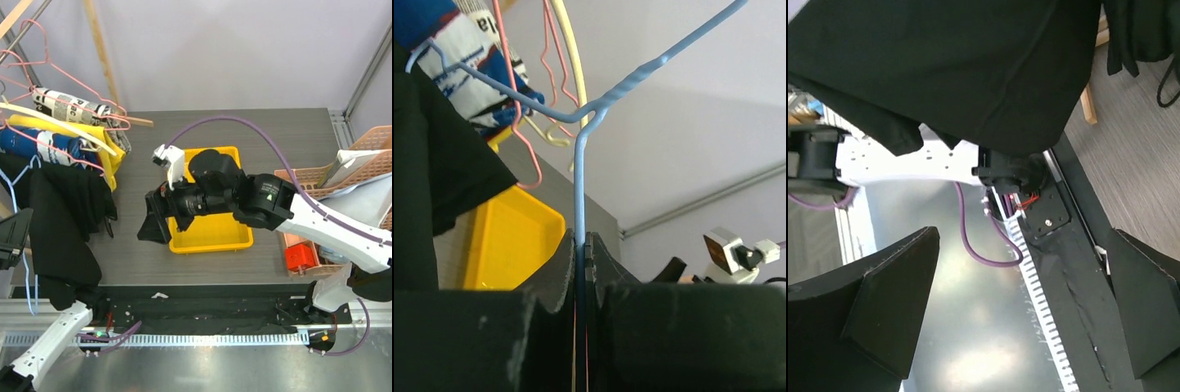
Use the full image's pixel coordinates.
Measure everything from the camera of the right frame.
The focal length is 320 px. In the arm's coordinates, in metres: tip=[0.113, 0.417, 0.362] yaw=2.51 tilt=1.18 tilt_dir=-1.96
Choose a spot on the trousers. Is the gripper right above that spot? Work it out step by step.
Trousers: at (953, 56)
Spot straight below the gripper: (1148, 262)
Error right in the image ≈ -0.089 m
Error up in the image ≈ 0.153 m
Image right, in the arm's axes = (cos(yaw), sin(yaw)) = (cos(2.51), sin(2.51)) = (-0.807, 0.590)
Image up, in the arm's axes = (-sin(yaw), cos(yaw)) = (-0.590, -0.807)
Move = error right · image right + error up · image up = -0.089 · (-0.807, 0.590) + 0.153 · (-0.590, -0.807) = (-0.018, -0.176) m
Goal = tip + move = (0.113, 0.417) + (-0.018, -0.176) = (0.095, 0.241) m
Length of the move = √((-0.018)² + (-0.176)²) = 0.177 m
Lined up (within 0.02 m)? 0.177 ≥ 0.02, so no
